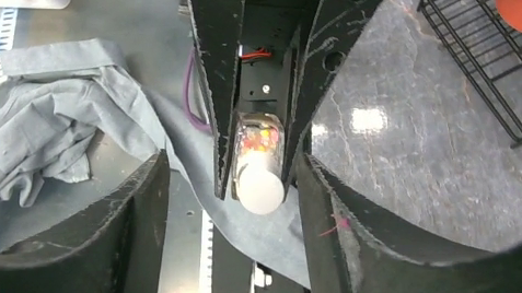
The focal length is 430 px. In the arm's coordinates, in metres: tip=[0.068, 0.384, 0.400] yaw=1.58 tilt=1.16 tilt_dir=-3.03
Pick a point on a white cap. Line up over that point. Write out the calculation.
White cap: pixel (259, 187)
Spot straight below the gripper: (237, 167)
Offset right in the picture ≈ 0.009 m
Offset up in the picture ≈ -0.007 m
Picture right, in the arm's axes = (cos(yaw), sin(yaw)) = (cos(1.58), sin(1.58)) = (-0.009, 1.000)
Picture up, in the arm's axes = (-sin(yaw), cos(yaw)) = (-1.000, -0.009)
Move = offset right × picture right + offset up × picture up = 0.009 × (-0.009, 1.000) + (-0.007) × (-1.000, -0.009) = (0.007, 0.009) m
Goal = tip + move = (0.068, 0.384) + (0.007, 0.009) = (0.075, 0.393) m
Distance to move = √(0.007² + 0.009²) = 0.011 m
Lined up before the move (within 0.02 m)? 0.011 < 0.02, so yes
